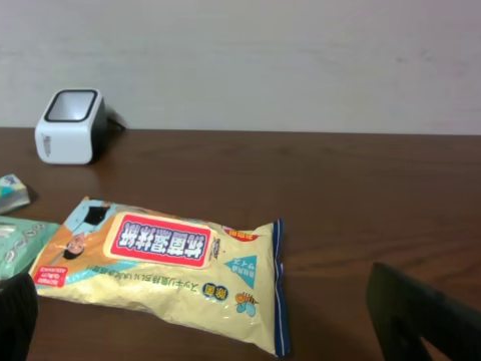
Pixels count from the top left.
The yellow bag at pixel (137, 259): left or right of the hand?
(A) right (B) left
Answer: B
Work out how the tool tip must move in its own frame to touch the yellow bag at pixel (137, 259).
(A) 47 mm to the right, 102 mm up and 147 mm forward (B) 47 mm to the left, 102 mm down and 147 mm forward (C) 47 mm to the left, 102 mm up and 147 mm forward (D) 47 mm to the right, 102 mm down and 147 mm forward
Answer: B
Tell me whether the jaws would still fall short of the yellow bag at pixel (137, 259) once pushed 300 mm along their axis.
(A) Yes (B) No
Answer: B
